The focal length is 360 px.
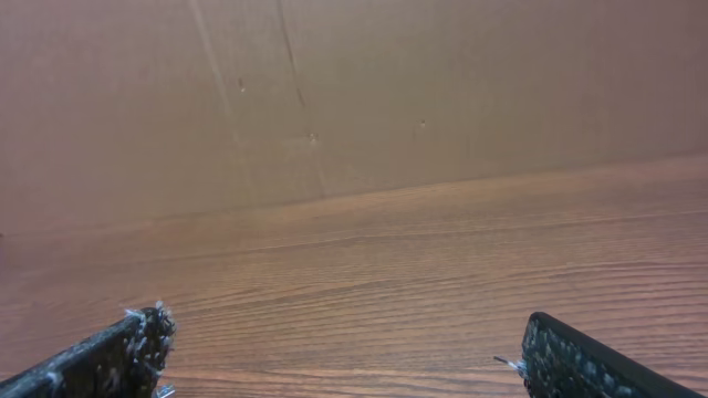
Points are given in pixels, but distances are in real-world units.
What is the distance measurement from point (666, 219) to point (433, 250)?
26.8 centimetres

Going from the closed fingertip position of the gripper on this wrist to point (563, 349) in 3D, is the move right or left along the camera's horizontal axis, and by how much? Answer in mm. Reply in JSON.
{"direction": "right", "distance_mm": 47}

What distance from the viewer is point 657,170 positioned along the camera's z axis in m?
0.513

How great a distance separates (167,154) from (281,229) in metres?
0.290

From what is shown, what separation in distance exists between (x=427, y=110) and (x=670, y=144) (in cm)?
37.0

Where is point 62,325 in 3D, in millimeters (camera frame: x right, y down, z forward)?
(-376, 168, 464)

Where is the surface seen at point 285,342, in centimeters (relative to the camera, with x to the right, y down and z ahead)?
(-6.5, 14.5, 35.8)

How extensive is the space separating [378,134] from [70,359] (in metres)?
0.566

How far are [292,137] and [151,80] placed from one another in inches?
10.62

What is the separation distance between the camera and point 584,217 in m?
0.448

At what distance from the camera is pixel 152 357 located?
84 millimetres

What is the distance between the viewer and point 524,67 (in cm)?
53.0

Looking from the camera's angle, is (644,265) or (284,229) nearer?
(644,265)

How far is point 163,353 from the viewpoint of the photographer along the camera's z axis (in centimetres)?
9.0

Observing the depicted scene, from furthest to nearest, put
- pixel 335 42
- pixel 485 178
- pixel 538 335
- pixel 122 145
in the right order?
pixel 122 145 > pixel 485 178 > pixel 335 42 > pixel 538 335

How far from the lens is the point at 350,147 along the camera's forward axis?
624 mm

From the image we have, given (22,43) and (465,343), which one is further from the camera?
(22,43)

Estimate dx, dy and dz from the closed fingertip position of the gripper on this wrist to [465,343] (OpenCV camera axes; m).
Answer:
(0.100, 0.094, 0.219)

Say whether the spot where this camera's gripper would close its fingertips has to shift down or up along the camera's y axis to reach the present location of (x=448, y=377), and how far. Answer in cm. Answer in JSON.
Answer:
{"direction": "down", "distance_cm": 11.0}

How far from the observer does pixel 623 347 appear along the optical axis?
27.9 cm

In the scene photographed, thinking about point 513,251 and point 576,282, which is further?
point 513,251

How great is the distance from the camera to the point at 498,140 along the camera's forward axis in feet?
1.902

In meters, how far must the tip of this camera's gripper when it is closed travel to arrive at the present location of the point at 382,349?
0.255

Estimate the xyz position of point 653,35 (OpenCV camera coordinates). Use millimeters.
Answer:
(415, -221, 489)

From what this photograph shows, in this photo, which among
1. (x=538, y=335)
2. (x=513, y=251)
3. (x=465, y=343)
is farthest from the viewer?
(x=513, y=251)

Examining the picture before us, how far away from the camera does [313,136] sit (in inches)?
24.68

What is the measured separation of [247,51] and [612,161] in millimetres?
611
